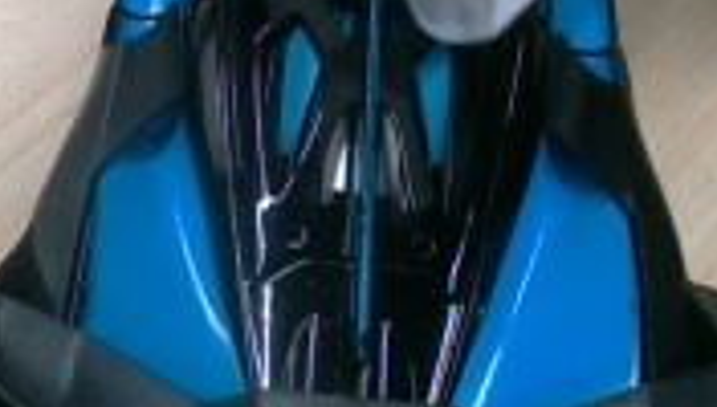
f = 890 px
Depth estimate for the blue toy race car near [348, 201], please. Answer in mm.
80 mm

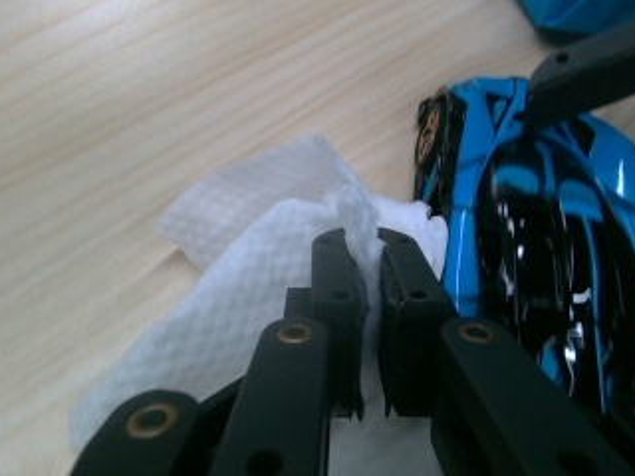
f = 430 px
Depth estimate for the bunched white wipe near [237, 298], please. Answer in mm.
96 mm

